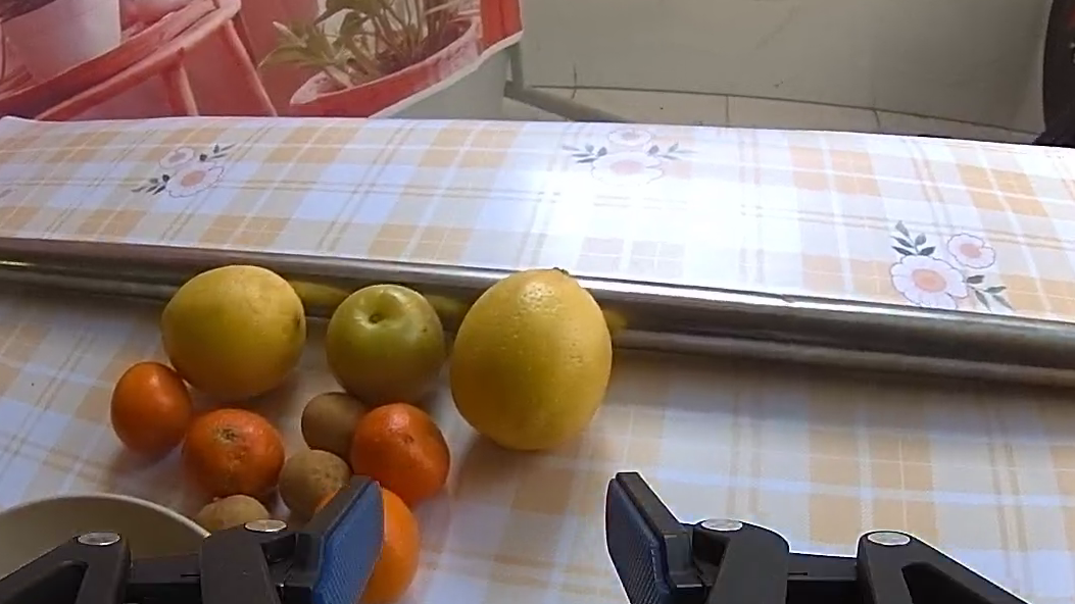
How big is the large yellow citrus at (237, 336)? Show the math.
True span ≈ 5.6 cm
Endpoints: (205, 271), (267, 394)
Span in pixels = √((267 − 205)² + (394 − 271)²) = 138 px
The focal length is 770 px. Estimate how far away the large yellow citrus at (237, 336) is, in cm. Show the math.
Depth = focal length × true span ÷ span in pixels = 770 × 5.6 ÷ 138 = 31.2 cm
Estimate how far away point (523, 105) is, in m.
1.344
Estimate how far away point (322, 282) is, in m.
0.329
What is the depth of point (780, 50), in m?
1.290
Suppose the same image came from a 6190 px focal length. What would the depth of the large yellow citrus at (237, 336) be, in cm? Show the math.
Depth = focal length × true span ÷ span in pixels = 6190 × 5.6 ÷ 138 = 251.2 cm
